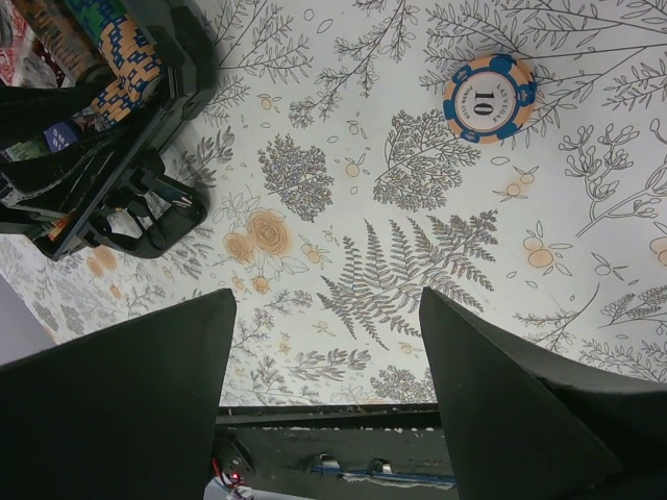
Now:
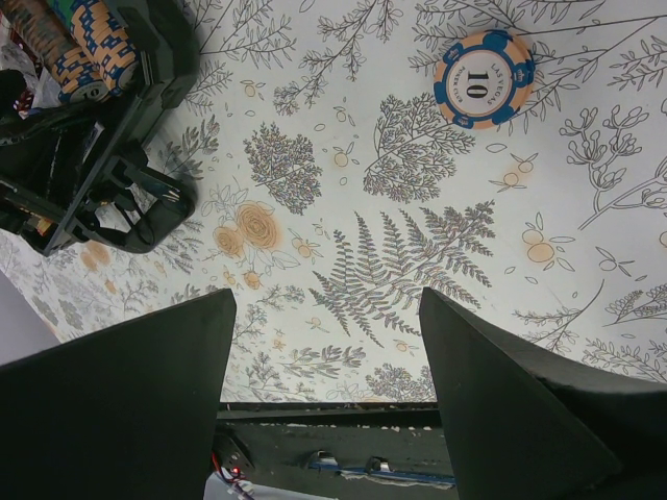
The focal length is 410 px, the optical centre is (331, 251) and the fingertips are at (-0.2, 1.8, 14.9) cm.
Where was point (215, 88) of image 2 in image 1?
[232, 100]
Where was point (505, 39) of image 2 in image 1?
[510, 62]
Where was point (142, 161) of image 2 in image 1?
[159, 169]
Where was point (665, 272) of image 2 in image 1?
[655, 276]
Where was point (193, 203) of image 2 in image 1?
[205, 210]
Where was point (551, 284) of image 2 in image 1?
[550, 288]
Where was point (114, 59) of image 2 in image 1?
[140, 73]
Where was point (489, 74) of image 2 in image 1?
[494, 94]
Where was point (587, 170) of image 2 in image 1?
[583, 182]
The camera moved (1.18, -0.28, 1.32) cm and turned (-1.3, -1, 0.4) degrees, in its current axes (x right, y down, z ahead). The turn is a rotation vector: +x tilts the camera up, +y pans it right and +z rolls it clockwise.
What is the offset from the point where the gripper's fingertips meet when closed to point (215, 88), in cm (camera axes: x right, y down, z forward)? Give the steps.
Match in image 1: (232, 100)
Lens distortion: small
With the camera's turn undone = (232, 100) rotated by (1.3, 1, -0.4) degrees = (238, 91)
Parallax in x = 238 - 215 = 23 px
Pixels from centre = 238 - 331 = -93 px
Depth = (focal length * move right - pixels from centre * move ahead) / parallax = (410 * 1.18 - (-93) * 1.32) / 23 = (483.8 - (-122.76)) / 23 = 606.56 / 23 = 26.4 cm
Right of the camera ~ -7.6 cm
Down from the camera ~ -10.6 cm
From the fingertips = (right, down, depth) - fingertips = (-7.6, -10.6, 26.4) - (-0.2, 1.8, 14.9) = (-7.4, -12.4, 11.5) cm
If I closed now, would that point be between the fingertips? no
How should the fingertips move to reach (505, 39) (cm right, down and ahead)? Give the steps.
Match in image 1: (510, 62)
Lens distortion: small
With the camera's turn undone = (510, 62) rotated by (1.3, 1, -0.4) degrees = (519, 48)
Parallax in x = 519 - 505 = 14 px
Pixels from centre = 519 - 331 = 188 px
Depth = (focal length * move right - pixels from centre * move ahead) / parallax = (410 * 1.18 - 188 * 1.32) / 14 = (483.8 - 248.16) / 14 = 235.64 / 14 = 16.8 cm
Right of the camera ~ 7.3 cm
Down from the camera ~ -8.8 cm
From the fingertips = (right, down, depth) - fingertips = (7.3, -8.8, 16.8) - (-0.2, 1.8, 14.9) = (7.5, -10.6, 1.9) cm
If I closed now, would that point be between the fingertips? no
